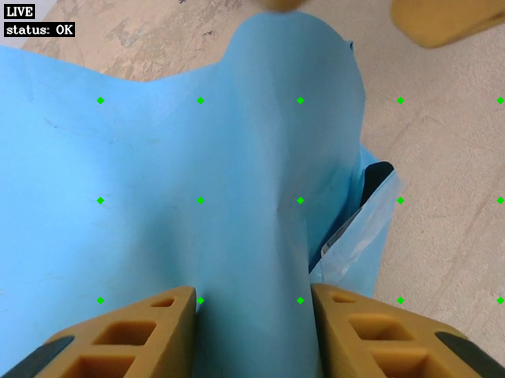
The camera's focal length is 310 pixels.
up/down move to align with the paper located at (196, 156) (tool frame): up by 3.4 cm
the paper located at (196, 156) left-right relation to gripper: left
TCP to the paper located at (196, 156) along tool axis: 3.2 cm
